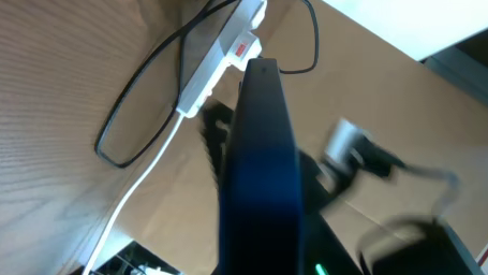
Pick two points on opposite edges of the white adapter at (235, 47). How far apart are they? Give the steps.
Actual size ≈ 20.4 cm
Endpoints: (192, 116), (266, 0)
Size in the image = √((266 - 192)² + (116 - 0)²) = 138 px
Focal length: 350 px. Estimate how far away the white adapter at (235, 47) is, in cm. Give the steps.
Distance = focal length × actual size / size in the image = 350 × 20.4 / 138 = 51.7 cm
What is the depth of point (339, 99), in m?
0.94
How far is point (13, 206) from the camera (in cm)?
27.8
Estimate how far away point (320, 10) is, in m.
0.94
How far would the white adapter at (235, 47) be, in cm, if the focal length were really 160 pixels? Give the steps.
Distance = focal length × actual size / size in the image = 160 × 20.4 / 138 = 23.7 cm
